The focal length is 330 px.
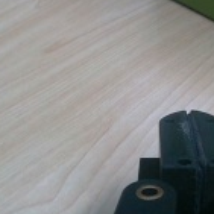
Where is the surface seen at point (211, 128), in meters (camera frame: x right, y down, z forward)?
(0.033, 0.007, 0.101)

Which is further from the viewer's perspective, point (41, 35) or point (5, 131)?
point (41, 35)

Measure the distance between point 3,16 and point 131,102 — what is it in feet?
0.498

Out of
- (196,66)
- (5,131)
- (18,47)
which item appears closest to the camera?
(5,131)

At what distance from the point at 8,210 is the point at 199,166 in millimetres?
144

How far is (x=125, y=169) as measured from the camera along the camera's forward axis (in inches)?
7.91

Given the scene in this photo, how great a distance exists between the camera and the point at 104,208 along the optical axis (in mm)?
187

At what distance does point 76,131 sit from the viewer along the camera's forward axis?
0.733ft

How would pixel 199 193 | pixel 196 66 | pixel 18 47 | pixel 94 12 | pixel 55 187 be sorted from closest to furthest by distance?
pixel 199 193
pixel 55 187
pixel 196 66
pixel 18 47
pixel 94 12

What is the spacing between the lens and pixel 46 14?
1.008 feet

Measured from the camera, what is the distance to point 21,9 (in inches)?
12.43

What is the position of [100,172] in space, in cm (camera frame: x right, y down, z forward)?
(-0.3, 4.0, 20.1)

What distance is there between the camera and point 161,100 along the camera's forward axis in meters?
0.232

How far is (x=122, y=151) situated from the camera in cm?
21.0

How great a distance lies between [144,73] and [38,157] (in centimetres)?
9.9

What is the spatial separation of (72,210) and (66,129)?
0.187ft

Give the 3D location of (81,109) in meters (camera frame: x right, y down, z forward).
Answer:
(-0.017, 0.002, 0.234)

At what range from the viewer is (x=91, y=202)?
0.623ft

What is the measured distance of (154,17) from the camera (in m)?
0.293

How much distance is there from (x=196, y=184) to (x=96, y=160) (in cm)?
13.2

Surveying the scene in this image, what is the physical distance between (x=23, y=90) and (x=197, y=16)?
160 mm

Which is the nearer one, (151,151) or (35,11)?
(151,151)

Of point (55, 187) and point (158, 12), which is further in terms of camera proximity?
point (158, 12)
